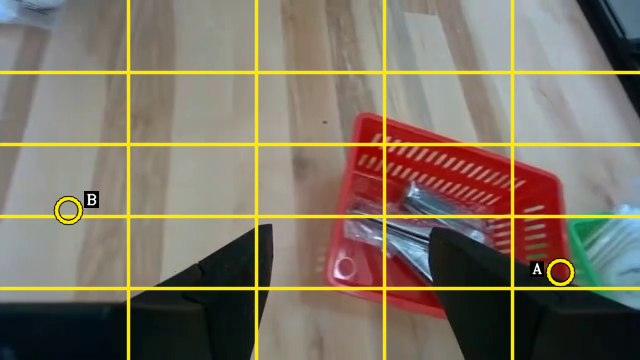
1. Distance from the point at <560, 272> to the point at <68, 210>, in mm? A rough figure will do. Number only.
311
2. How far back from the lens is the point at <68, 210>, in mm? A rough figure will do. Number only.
201
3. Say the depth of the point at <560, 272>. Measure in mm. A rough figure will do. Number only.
202
